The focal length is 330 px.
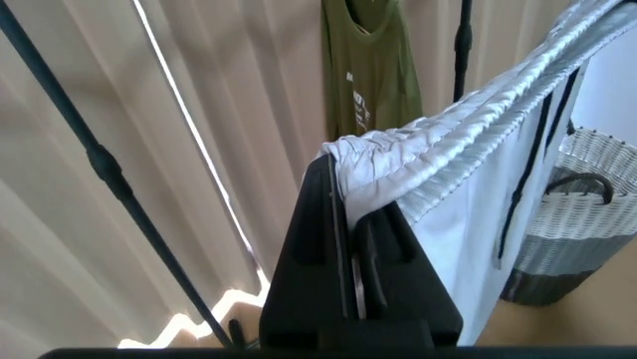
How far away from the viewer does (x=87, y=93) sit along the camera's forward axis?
0.598 m

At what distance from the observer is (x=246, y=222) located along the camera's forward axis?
89.8 cm

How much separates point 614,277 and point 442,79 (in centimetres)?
85.1

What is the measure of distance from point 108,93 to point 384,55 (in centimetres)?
50.9

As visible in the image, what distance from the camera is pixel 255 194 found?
2.848ft

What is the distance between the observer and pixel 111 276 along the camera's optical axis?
0.817 meters

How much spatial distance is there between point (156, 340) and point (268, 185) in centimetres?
62.7

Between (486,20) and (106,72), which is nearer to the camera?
(106,72)

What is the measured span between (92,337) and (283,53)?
91.8 cm

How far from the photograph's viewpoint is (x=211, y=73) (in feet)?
2.206

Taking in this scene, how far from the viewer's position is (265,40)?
0.684 meters

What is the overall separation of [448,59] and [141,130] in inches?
32.27

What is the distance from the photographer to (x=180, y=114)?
26.86 inches

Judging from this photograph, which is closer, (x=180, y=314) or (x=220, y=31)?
(x=220, y=31)

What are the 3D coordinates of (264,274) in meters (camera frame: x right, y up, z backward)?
(-0.162, -0.309, -1.037)

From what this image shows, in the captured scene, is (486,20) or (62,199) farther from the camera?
(486,20)

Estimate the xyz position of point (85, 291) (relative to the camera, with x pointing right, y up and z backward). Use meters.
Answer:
(-0.574, -0.285, -0.804)

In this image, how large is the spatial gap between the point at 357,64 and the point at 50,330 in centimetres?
98.8

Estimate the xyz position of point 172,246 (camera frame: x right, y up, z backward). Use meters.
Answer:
(-0.372, -0.180, -0.848)

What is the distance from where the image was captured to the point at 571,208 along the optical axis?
737mm

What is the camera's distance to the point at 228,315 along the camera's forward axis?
1.062 meters
